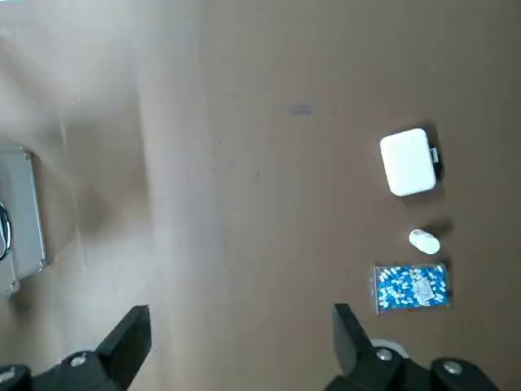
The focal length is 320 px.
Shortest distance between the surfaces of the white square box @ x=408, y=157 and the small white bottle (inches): 3
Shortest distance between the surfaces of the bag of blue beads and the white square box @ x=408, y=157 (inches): 5
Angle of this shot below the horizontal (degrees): 81
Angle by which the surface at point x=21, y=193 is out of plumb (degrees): 3
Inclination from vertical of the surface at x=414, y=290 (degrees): 88
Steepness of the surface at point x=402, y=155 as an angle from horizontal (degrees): 6
